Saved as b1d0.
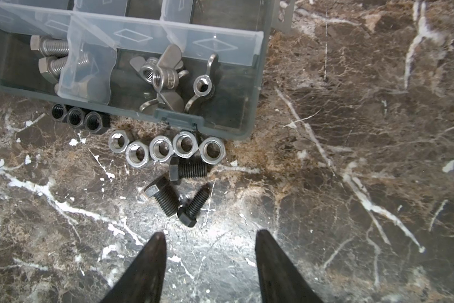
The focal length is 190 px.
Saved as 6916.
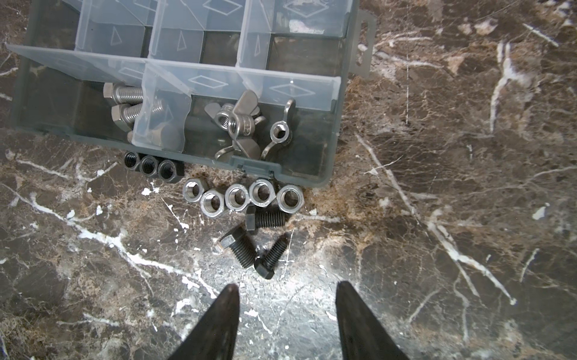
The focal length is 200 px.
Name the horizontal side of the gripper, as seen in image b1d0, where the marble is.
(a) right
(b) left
(a) right
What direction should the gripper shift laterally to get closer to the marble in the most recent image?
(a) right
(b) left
(a) right
